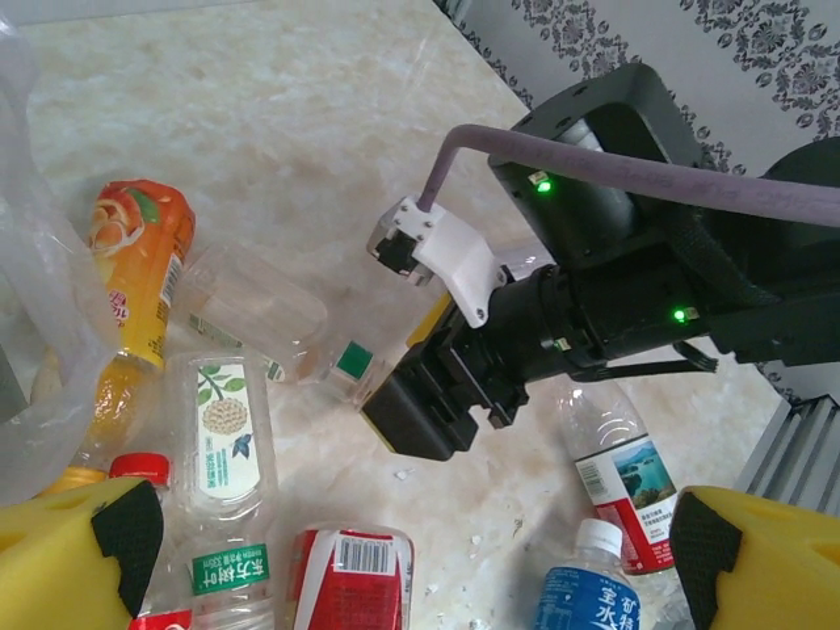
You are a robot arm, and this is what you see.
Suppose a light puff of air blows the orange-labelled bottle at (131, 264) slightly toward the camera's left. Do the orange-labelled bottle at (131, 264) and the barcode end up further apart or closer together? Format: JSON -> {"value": "further apart"}
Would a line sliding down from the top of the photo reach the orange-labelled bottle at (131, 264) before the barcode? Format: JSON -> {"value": "yes"}
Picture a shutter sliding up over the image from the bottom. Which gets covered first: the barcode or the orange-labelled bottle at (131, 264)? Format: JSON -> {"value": "the barcode"}
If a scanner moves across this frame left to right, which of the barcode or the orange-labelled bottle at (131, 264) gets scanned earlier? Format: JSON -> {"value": "the orange-labelled bottle"}
